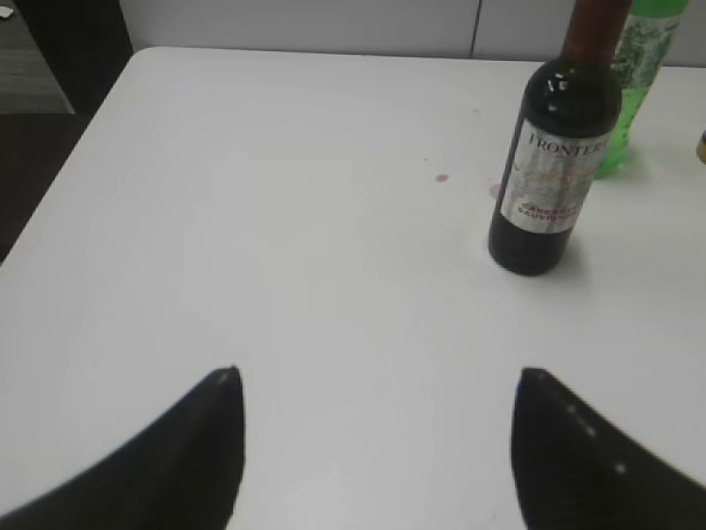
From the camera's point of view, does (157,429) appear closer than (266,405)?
Yes

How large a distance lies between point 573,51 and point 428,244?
18.9cm

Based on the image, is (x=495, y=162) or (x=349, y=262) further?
(x=495, y=162)

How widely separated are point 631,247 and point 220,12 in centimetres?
50.4

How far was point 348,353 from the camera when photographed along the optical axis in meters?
0.405

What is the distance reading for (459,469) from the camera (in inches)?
13.72

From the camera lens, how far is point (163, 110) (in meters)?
0.610

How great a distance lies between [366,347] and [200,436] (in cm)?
31.7

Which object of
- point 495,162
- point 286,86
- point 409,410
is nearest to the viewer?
point 409,410

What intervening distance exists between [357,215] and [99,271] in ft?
0.685

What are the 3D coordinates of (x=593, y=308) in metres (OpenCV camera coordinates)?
(0.177, 0.032, 0.432)

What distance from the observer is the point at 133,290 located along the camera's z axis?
1.459ft

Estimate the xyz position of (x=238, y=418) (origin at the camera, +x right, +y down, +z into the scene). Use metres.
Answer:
(-0.022, 0.030, 0.116)

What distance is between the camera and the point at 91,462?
0.354 metres

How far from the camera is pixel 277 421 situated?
371mm

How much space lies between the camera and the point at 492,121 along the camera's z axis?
60.1 cm

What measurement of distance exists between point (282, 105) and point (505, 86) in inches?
9.77

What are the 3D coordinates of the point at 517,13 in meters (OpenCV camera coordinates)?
(0.184, -0.281, 0.652)

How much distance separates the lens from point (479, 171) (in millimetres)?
545

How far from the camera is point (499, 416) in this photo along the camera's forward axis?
0.373 meters

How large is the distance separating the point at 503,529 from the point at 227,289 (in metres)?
0.249

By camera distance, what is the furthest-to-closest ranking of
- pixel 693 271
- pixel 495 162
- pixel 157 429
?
1. pixel 495 162
2. pixel 693 271
3. pixel 157 429

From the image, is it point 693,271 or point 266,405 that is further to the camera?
point 693,271
